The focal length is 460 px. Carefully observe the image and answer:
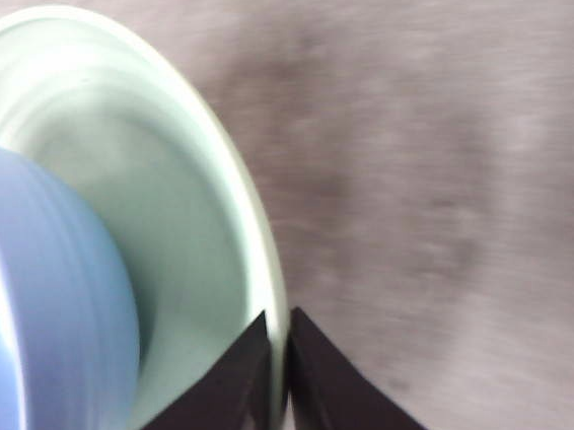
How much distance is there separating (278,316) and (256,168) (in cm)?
15.3

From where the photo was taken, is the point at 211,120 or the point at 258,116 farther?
the point at 258,116

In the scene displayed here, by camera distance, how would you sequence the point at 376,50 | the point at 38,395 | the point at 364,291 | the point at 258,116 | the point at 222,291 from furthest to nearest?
the point at 258,116 > the point at 376,50 > the point at 364,291 > the point at 222,291 > the point at 38,395

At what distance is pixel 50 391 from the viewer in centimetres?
10.0

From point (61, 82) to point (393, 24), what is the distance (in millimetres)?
159

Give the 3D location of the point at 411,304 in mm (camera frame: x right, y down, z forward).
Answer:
(53, 38, 197)

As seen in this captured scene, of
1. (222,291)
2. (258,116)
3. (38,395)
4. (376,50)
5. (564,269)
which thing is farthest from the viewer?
(258,116)

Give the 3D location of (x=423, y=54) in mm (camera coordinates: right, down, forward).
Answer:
(65, -76, 219)

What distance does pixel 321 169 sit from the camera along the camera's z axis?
9.03 inches

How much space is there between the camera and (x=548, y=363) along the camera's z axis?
6.79 inches

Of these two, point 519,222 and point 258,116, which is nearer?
point 519,222

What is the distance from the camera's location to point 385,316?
20.0 cm

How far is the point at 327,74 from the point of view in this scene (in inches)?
9.48

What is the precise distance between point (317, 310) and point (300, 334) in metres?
0.113

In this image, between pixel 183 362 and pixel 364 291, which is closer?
pixel 183 362

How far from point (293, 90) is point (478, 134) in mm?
98

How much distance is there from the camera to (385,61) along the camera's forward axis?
0.227 meters

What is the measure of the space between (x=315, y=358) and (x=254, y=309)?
35 millimetres

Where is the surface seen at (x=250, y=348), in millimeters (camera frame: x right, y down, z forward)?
(-8, 29, 98)

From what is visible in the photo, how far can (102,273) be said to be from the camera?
0.127 meters

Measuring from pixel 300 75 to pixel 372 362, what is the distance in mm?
151

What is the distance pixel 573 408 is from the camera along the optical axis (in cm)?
16.6

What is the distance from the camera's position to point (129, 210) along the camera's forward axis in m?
0.147
